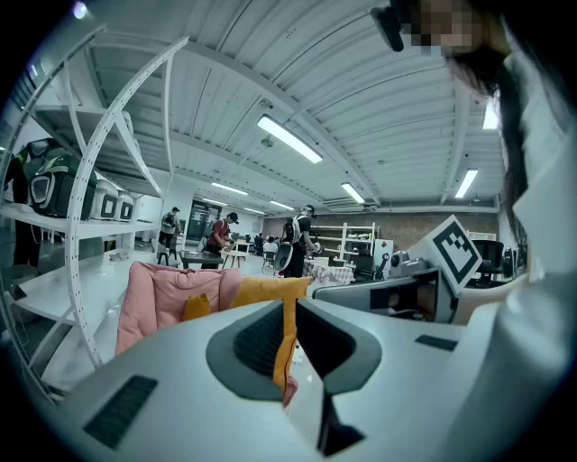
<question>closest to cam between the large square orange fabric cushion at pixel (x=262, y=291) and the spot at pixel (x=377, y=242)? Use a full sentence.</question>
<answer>Between the large square orange fabric cushion at pixel (x=262, y=291) and the spot at pixel (x=377, y=242), the one closer to the camera is the large square orange fabric cushion at pixel (x=262, y=291).</answer>
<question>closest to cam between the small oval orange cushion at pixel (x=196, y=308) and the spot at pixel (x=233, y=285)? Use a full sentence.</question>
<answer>Between the small oval orange cushion at pixel (x=196, y=308) and the spot at pixel (x=233, y=285), the one closer to the camera is the small oval orange cushion at pixel (x=196, y=308).</answer>
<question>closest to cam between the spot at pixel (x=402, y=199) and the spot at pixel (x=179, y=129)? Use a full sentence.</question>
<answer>Between the spot at pixel (x=402, y=199) and the spot at pixel (x=179, y=129), the one closer to the camera is the spot at pixel (x=179, y=129).</answer>
